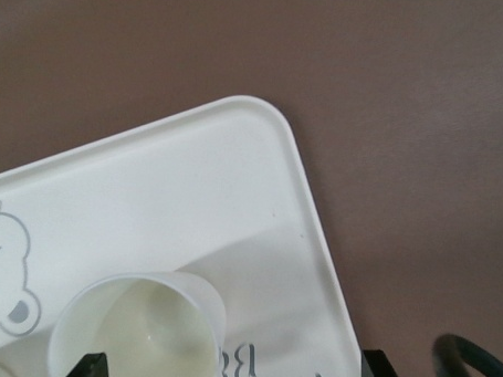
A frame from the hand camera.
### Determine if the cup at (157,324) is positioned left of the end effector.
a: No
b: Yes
b

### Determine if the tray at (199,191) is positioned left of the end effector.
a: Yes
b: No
a

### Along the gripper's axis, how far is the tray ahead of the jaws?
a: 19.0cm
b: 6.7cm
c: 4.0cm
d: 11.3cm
d

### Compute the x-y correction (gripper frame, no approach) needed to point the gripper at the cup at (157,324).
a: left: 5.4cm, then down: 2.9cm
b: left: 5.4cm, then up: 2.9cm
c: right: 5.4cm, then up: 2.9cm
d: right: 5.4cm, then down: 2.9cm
a

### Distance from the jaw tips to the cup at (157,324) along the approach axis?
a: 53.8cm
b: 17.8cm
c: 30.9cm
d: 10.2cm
d

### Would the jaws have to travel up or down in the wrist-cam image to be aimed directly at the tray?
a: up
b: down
a

